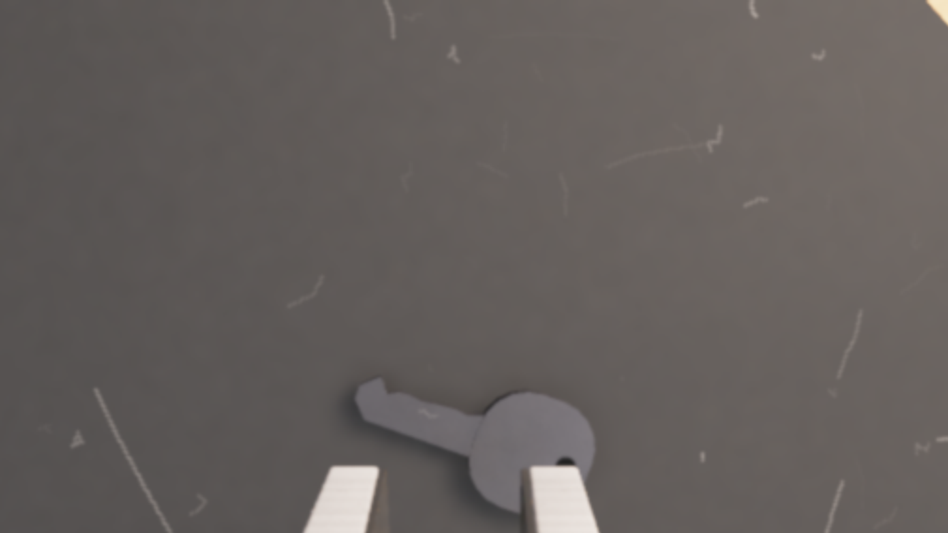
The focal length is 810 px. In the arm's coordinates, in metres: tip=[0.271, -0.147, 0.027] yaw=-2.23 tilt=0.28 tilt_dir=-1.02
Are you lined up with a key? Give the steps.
Key: at (489, 434)
Going straight down, the gripper lands at: (440, 446)
Error right in the image ≈ 0.009 m
Error up in the image ≈ 0.003 m
Image right, in the arm's axes = (cos(yaw), sin(yaw)) = (cos(-2.23), sin(-2.23)) = (-0.612, -0.790)
Image up, in the arm's axes = (-sin(yaw), cos(yaw)) = (0.790, -0.612)
Move = error right · image right + error up · image up = 0.009 · (-0.612, -0.790) + 0.003 · (0.790, -0.612) = (-0.003, -0.009) m
New position = tip + move = (0.271, -0.147) + (-0.003, -0.009) = (0.268, -0.156) m
Length of the move = √((-0.003)² + (-0.009)²) = 0.009 m
Lined up (within 0.02 m)? 0.009 < 0.02, so yes
